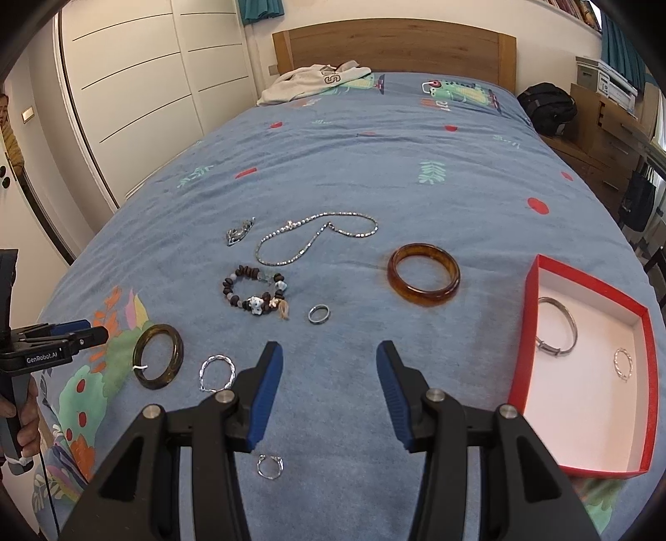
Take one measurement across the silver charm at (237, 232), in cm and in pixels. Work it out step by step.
True size ≈ 4.6 cm
Opposite edges: (226, 240), (254, 222)
Size in pixels = √((254 - 226)² + (240 - 222)²) = 33 px
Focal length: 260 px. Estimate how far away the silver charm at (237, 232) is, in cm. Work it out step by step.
Depth = focal length × true size / size in pixels = 260 × 4.6 / 33 = 36.2 cm
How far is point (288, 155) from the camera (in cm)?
48.9
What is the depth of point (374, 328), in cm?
21.4
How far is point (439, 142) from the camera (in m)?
0.48
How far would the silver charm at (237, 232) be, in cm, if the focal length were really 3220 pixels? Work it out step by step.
Depth = focal length × true size / size in pixels = 3220 × 4.6 / 33 = 448.8 cm
